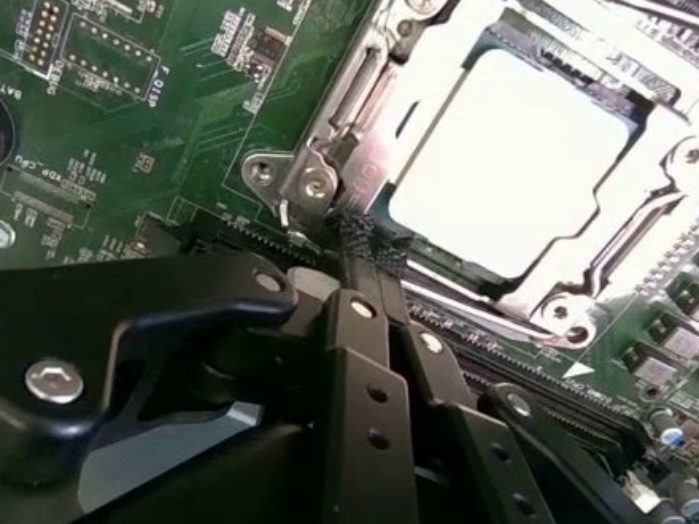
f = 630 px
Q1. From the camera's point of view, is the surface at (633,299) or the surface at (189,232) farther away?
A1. The surface at (633,299).

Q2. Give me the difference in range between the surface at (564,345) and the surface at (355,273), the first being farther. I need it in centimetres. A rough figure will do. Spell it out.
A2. Four centimetres.

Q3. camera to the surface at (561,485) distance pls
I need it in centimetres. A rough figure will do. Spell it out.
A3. Ten centimetres.

